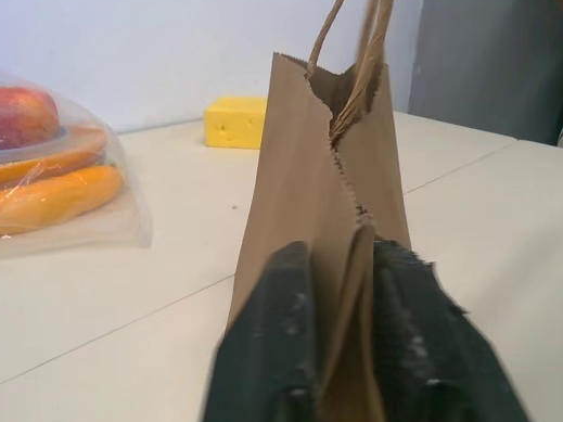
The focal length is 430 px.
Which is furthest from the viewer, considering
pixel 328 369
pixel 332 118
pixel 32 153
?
pixel 32 153

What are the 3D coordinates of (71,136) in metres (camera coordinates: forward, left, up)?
(0.423, 0.204, 0.073)

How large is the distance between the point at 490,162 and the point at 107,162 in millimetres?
465

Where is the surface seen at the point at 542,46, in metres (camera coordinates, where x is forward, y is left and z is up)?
(0.862, -0.549, 0.348)

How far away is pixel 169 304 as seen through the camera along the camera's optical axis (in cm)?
28.1

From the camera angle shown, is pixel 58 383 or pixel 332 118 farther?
pixel 58 383

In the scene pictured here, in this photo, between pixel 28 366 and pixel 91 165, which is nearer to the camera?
pixel 28 366

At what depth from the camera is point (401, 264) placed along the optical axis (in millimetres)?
71

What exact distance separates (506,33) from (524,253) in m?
0.743

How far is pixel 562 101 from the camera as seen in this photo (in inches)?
34.41

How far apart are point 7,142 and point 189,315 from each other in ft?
0.870

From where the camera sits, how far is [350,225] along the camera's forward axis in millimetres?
76

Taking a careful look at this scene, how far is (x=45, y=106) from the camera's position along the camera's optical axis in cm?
44.2

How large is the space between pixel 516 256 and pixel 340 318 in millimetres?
312

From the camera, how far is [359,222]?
0.075 m

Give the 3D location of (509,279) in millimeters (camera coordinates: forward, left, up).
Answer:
(299, -167, -50)

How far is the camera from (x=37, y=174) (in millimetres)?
354

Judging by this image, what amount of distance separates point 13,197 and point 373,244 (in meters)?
0.353

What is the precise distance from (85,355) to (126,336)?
2.4 centimetres

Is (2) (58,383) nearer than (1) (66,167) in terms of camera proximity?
Yes

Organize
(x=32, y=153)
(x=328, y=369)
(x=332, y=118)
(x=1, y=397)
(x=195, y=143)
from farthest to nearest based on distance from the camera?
(x=195, y=143) → (x=32, y=153) → (x=1, y=397) → (x=332, y=118) → (x=328, y=369)

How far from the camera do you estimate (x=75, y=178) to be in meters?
0.372

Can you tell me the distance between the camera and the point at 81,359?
23.9 cm
